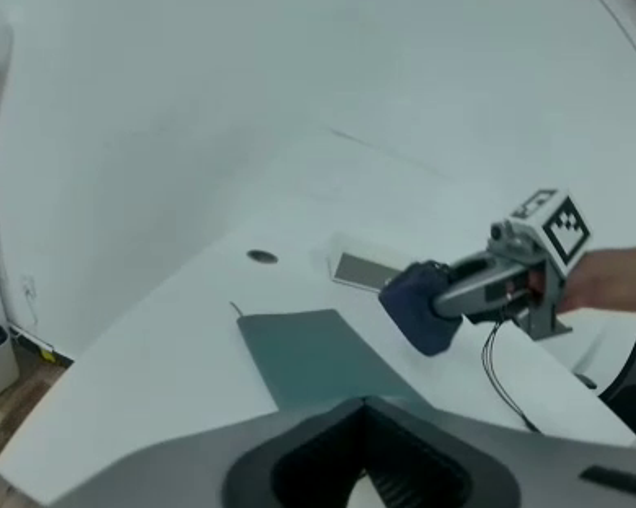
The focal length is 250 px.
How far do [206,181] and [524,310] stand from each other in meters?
0.71

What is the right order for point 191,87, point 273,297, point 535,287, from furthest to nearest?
1. point 191,87
2. point 273,297
3. point 535,287

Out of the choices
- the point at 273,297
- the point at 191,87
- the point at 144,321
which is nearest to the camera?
the point at 144,321

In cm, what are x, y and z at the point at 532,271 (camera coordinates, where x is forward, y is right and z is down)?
(18.4, 20.7, 1.3)

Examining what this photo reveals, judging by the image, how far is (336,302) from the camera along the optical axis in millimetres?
456

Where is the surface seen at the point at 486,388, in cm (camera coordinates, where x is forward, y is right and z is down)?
(30.3, 26.8, 21.8)

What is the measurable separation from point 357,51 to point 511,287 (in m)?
0.67

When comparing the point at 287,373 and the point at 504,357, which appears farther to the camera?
the point at 504,357

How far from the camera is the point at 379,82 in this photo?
0.56 metres

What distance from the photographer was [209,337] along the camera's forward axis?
270 millimetres

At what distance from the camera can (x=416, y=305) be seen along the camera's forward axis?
21.4cm

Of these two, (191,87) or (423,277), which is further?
(191,87)

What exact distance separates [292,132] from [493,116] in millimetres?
579

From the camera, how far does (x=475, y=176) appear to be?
626 millimetres

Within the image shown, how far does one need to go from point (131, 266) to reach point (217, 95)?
537mm

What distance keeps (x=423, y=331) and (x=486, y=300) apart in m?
0.07

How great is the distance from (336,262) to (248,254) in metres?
0.20

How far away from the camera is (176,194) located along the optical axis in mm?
632

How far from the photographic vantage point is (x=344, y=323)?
37.6 centimetres

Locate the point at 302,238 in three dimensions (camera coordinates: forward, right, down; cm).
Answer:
(68.2, -4.3, -4.3)

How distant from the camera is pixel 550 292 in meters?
0.17

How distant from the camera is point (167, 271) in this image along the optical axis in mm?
684

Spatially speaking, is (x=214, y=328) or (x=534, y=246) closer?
(x=534, y=246)
